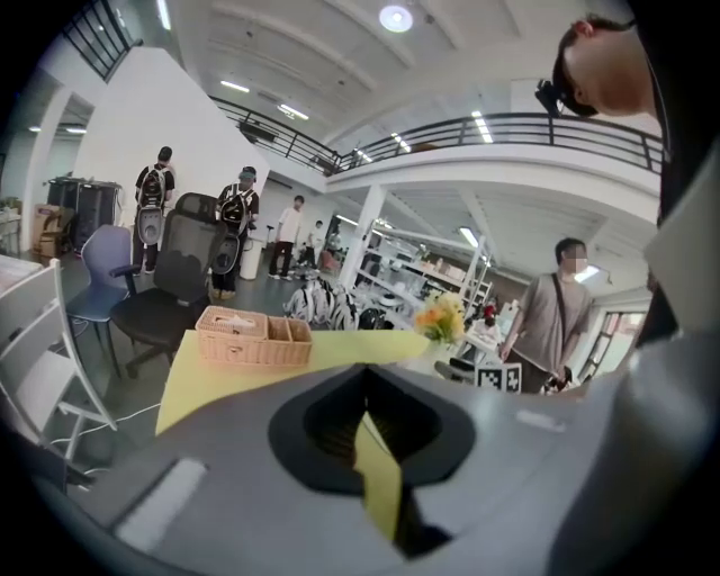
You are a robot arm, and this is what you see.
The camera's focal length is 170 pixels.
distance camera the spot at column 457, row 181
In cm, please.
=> 183.4 centimeters
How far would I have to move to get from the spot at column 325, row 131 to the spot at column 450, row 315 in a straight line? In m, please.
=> 8.891 meters
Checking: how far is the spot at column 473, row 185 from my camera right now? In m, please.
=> 1.741 meters
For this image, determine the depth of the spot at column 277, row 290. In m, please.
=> 2.843 meters
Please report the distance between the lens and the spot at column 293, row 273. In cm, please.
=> 396.7 centimeters
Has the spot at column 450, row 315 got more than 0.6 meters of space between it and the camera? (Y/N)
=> N
